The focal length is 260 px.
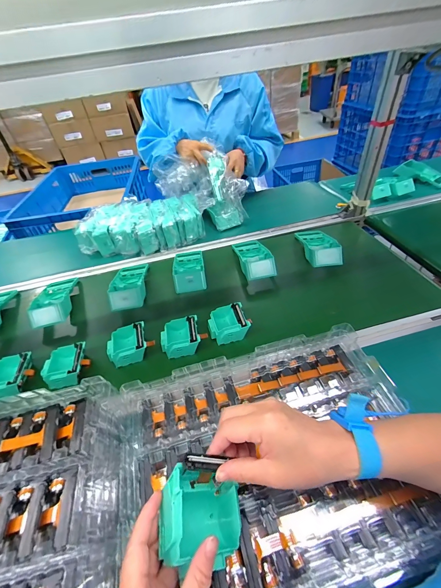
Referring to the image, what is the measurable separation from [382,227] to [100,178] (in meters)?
1.608

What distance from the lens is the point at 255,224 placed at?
1162 millimetres

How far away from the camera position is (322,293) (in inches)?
25.11

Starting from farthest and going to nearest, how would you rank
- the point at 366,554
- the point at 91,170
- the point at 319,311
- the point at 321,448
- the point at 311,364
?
the point at 91,170, the point at 319,311, the point at 311,364, the point at 366,554, the point at 321,448

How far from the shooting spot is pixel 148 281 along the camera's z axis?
75.3 cm

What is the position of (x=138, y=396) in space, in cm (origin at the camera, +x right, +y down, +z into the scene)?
(-12.5, 15.7, 40.4)

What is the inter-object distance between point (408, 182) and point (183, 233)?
921mm

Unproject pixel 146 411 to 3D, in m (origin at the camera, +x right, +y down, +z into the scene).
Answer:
(-0.112, 0.178, 0.399)

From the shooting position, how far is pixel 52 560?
0.247 metres

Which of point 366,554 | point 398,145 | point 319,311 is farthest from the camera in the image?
point 398,145

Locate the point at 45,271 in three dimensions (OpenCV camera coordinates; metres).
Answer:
(-0.738, -0.093, 1.113)

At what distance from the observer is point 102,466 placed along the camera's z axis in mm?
317

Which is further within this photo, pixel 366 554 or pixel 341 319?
pixel 341 319

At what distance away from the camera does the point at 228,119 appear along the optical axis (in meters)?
0.916

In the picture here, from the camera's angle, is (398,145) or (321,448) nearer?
(321,448)

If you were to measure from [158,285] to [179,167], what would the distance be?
1.407 ft

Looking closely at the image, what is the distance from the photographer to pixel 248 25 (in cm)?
20.2

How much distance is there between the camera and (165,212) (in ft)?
2.807

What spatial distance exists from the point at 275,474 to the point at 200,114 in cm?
104.6

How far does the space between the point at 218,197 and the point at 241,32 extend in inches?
26.48

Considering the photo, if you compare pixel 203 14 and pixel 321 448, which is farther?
pixel 321 448

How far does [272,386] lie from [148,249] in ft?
1.894

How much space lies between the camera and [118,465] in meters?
0.330
